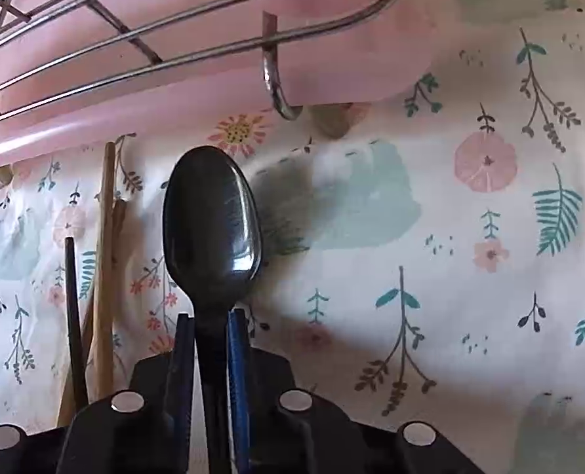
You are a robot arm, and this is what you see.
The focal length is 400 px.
**Question:** How far from the camera would you say the spot at pixel (33, 339) is?
**Answer:** 6.3 inches, roughly.

**Question:** The black spoon @ (212, 219) is how far from the spot at pixel (372, 205)?
**Answer:** Looks like 2.1 inches.

**Question:** Where along the depth axis is the spot at pixel (372, 205), counting from the camera?
**Answer:** Around 5.1 inches.

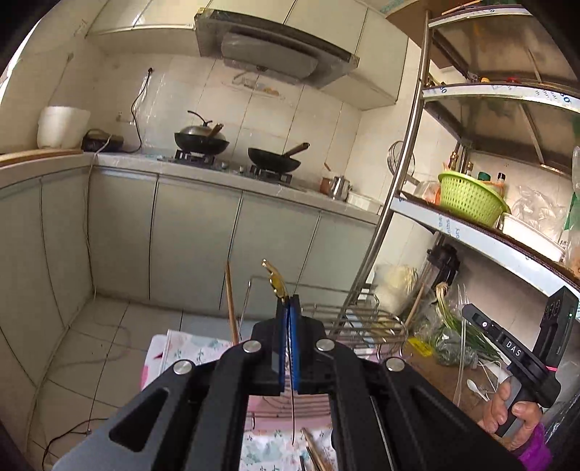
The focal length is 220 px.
**Question:** How far from the camera would you say the floral cloth @ (189, 348) is?
**Answer:** 14.8 inches, roughly.

**Question:** The spot at pixel (123, 370) is how far from the floral cloth @ (189, 348)?
**Answer:** Looks like 25.0 inches.

**Question:** Where along the depth axis is the green basket @ (471, 198), counting from the camera?
**Answer:** Around 14.3 inches.

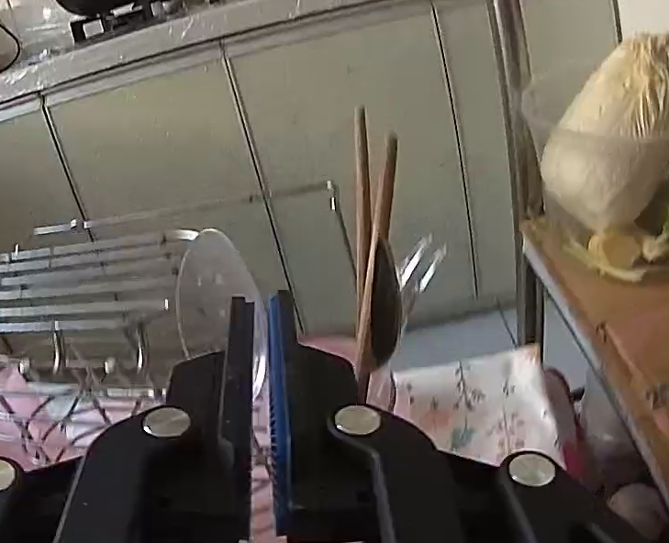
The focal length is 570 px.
**Question:** How far from the camera would you say the spot at pixel (105, 463) is?
**Answer:** 2.8 inches, roughly.

**Question:** The spot at pixel (585, 251) is how far from the spot at pixel (164, 123)?
**Answer:** Looks like 32.1 inches.

**Question:** Where along the depth axis is the spot at pixel (327, 154), counting from the camera?
**Answer:** Around 42.1 inches.

